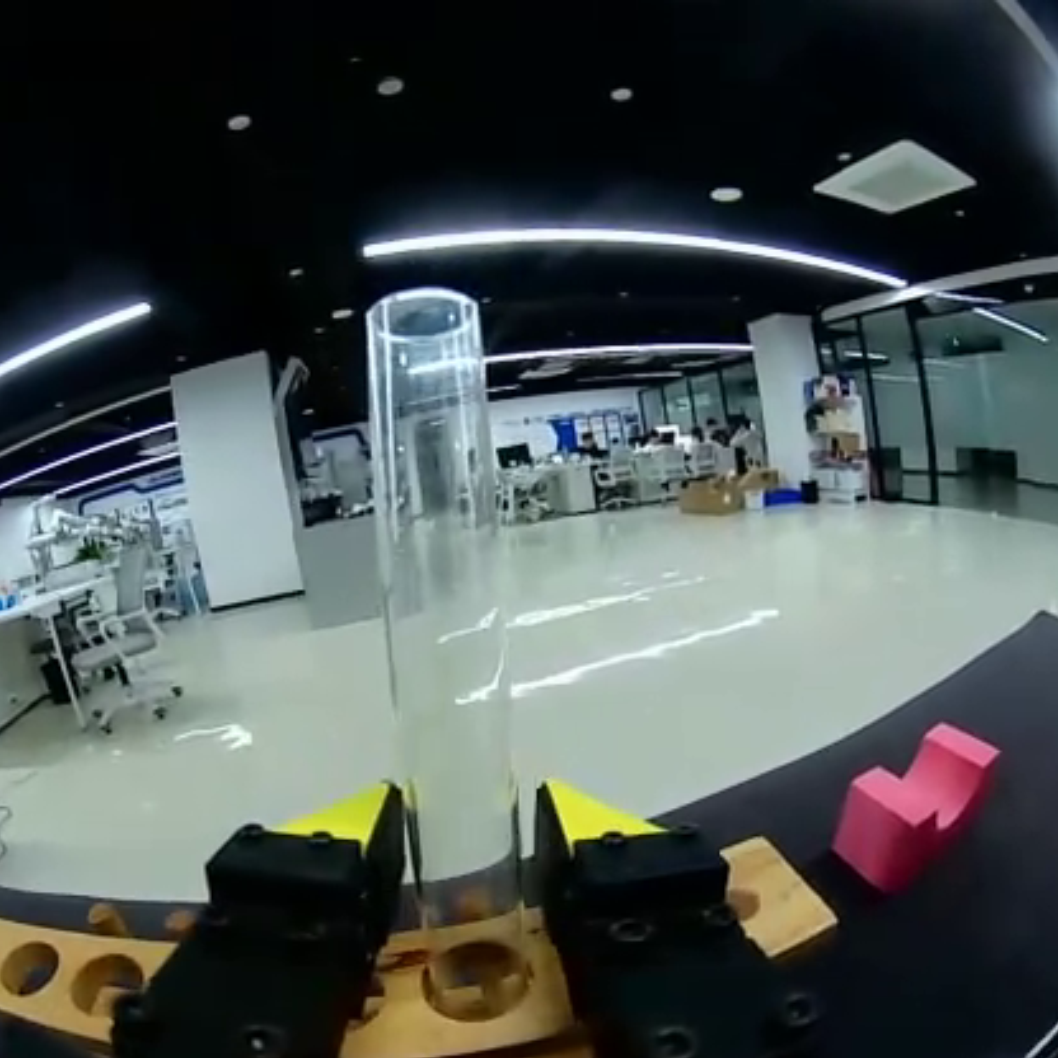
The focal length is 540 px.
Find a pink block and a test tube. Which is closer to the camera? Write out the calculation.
Pink block: pixel (899, 825), depth ≈ 14.6 cm
Test tube: pixel (428, 400), depth ≈ 9.3 cm
Compare the depths: 9.3 < 14.6
Closer to the camera: test tube
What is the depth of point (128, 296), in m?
2.828
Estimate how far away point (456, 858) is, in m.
0.094
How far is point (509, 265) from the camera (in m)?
4.102
